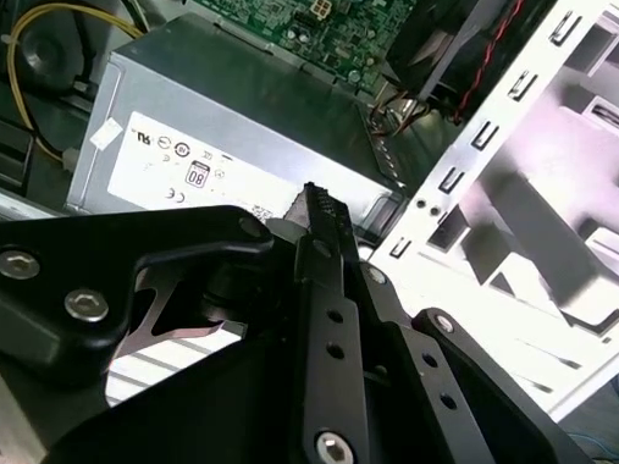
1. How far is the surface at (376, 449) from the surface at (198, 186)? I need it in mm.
164mm
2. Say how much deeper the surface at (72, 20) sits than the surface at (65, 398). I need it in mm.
251mm
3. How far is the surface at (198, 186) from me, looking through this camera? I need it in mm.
219mm
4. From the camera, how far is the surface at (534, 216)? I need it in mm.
340mm
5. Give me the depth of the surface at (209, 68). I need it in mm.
234mm
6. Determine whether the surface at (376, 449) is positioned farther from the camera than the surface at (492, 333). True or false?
false
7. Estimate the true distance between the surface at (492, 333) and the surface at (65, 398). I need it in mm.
459mm
